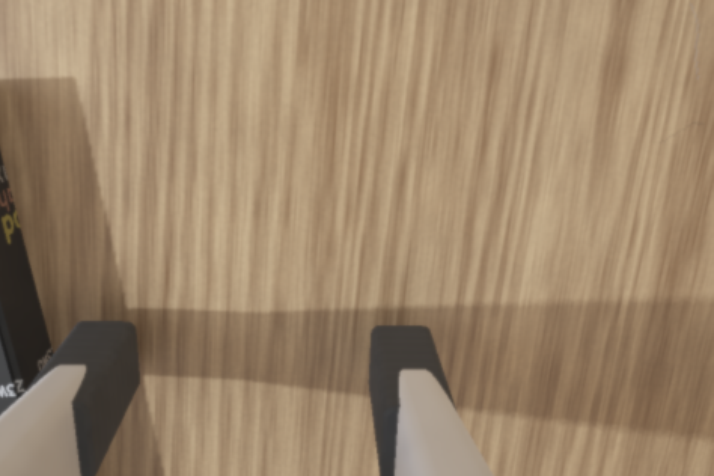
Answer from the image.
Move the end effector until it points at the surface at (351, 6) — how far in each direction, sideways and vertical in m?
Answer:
Slide 0.016 m right and 0.054 m up.
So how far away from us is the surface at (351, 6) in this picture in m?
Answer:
Estimated at 0.093 m.
